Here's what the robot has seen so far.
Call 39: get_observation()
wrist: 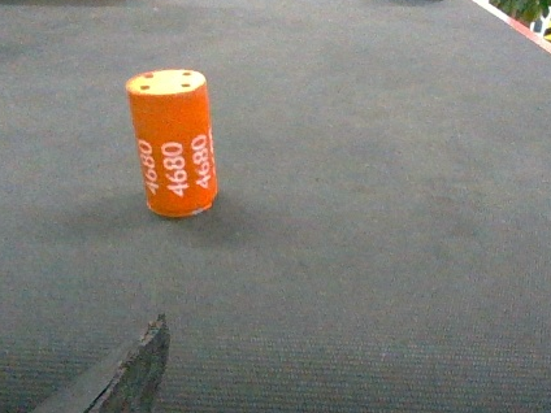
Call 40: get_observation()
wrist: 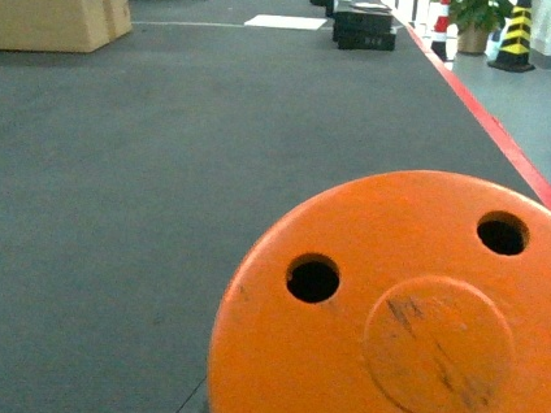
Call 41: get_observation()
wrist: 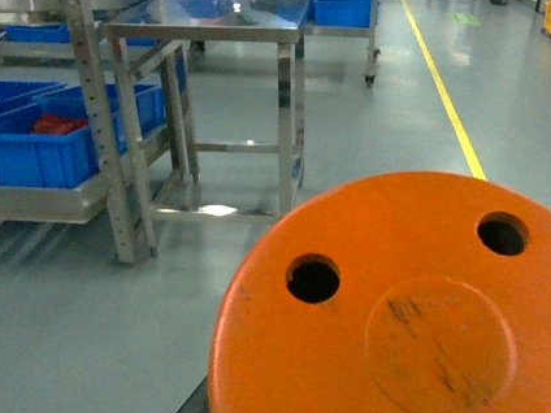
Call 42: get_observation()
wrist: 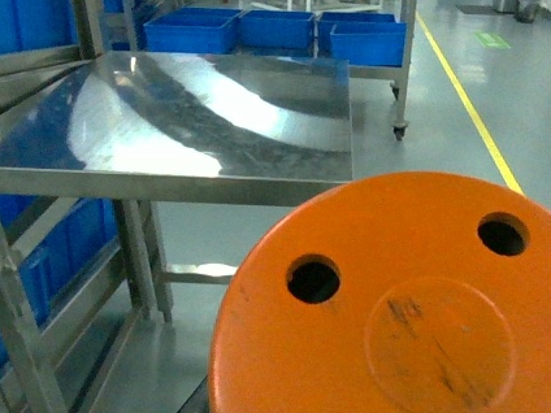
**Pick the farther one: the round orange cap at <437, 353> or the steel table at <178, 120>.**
The steel table.

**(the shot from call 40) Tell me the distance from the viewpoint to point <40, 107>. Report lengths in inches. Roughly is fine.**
Approx. 35 in.

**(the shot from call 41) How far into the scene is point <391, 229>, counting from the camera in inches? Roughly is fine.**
Approx. 3 in.

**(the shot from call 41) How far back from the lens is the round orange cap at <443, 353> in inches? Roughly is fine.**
Approx. 3 in.

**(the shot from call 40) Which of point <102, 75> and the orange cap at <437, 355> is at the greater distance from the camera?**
Point <102, 75>.

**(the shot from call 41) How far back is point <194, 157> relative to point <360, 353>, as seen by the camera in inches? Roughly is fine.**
Approx. 88 in.

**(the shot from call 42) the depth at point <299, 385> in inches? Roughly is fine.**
Approx. 3 in.

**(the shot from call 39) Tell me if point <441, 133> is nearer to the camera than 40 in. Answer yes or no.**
Yes.

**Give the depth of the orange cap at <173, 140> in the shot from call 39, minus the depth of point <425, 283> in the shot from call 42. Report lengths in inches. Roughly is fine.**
9 in.

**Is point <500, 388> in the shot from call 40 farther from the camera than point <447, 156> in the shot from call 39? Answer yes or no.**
No.

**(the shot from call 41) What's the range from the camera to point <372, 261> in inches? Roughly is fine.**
Approx. 3 in.

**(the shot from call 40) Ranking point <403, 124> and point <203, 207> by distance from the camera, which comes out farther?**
Point <403, 124>.

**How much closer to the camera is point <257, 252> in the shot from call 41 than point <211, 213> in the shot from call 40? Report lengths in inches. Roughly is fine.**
19 in.

